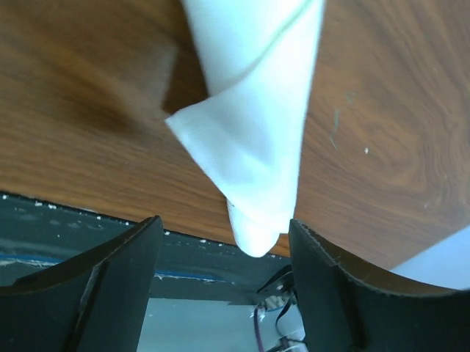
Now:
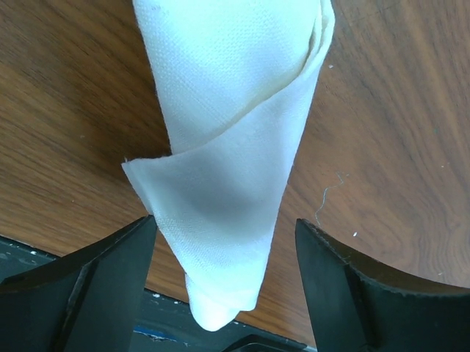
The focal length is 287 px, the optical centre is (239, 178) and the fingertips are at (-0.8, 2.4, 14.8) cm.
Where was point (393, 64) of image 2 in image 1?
out of view
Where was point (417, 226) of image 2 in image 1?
[420, 133]
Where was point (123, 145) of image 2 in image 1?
[164, 103]
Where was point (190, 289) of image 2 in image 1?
[234, 219]
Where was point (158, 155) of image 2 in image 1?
[198, 100]
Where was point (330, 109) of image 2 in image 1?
[333, 34]
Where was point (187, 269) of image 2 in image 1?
[230, 198]
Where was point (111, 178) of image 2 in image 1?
[156, 135]
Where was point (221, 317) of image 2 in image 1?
[264, 241]
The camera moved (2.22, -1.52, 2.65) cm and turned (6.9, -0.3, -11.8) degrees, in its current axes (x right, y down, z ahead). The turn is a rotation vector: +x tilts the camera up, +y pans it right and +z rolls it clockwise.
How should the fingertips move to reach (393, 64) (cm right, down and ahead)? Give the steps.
In image 1: out of view, so can't triangulate
Depth: about 13.0 cm
Right of the camera = (x - centre x) * depth / focal length = (393 - 239) * 13.0 / 287 = 7.0 cm
Down from the camera = (y - centre y) * depth / focal length = (64 - 178) * 13.0 / 287 = -5.2 cm
From the fingertips = (right, down, depth) - fingertips = (7.0, -5.2, 13.0) - (-0.8, 2.4, 14.8) = (7.8, -7.6, -1.8) cm
Would closing now pinch that exact spot? no
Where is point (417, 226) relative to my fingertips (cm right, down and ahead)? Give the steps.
In image 1: (420, 133)
Lens distortion: small, but the point shifts too little to triangulate reliably
Depth: about 23.3 cm
Right of the camera: about 14.6 cm
Down from the camera: about 4.0 cm
From the fingertips = (right, down, depth) - fingertips = (14.6, 4.0, 23.3) - (-0.8, 2.4, 14.8) = (15.4, 1.6, 8.5) cm
Would closing now pinch that exact spot? no
